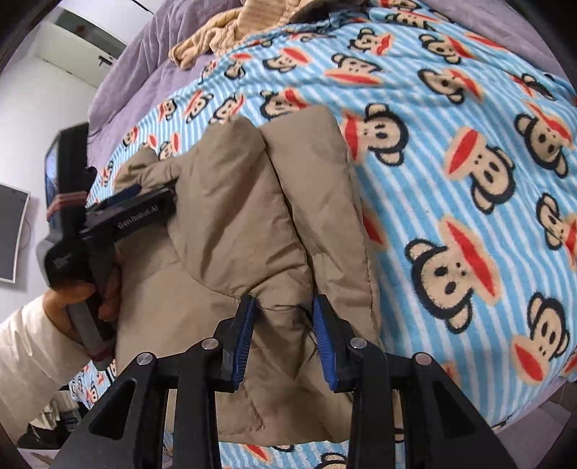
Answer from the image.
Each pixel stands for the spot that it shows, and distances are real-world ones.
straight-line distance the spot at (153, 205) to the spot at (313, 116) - 0.14 m
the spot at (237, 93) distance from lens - 0.29 m
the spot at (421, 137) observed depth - 0.16 m
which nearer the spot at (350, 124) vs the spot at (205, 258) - the spot at (205, 258)
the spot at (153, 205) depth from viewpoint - 0.16 m
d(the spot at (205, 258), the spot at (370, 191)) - 0.14 m
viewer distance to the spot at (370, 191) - 0.18 m
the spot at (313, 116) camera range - 0.14 m
